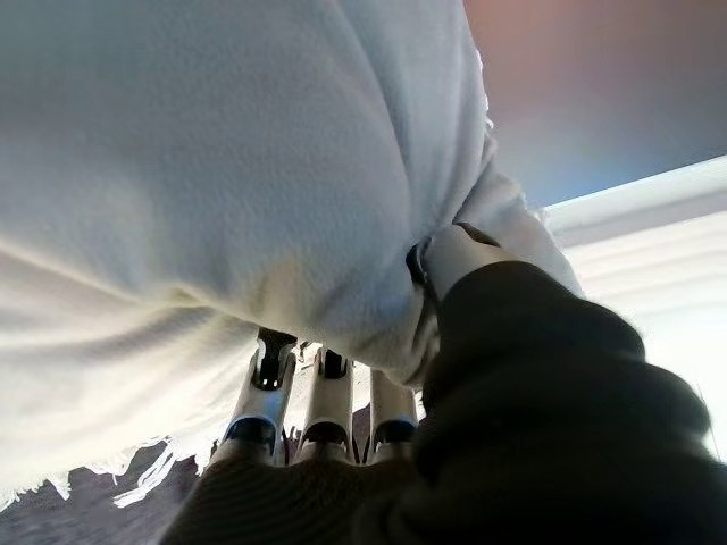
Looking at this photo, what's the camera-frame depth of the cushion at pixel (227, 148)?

64 millimeters

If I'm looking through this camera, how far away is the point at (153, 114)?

62 millimeters

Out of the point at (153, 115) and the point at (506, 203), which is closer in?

the point at (153, 115)

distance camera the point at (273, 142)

65 millimeters

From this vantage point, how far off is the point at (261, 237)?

66 millimeters

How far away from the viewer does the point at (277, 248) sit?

67 millimeters

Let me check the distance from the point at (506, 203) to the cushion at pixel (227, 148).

73 millimeters

